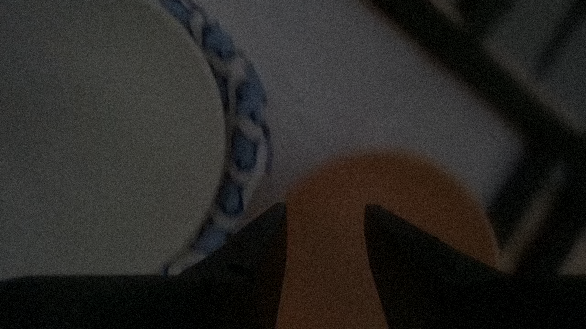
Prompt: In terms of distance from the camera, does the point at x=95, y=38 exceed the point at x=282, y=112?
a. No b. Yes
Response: a

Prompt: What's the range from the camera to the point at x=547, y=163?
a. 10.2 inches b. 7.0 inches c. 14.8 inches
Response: a

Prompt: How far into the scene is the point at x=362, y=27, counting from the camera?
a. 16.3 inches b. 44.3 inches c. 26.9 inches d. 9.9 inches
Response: d

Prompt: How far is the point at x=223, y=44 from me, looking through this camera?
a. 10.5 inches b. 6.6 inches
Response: b

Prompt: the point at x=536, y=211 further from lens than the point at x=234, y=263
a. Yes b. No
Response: a

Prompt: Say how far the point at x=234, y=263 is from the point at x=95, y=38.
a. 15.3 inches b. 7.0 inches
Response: b

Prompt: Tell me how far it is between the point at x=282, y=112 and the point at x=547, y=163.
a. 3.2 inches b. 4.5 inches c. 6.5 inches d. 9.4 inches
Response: d

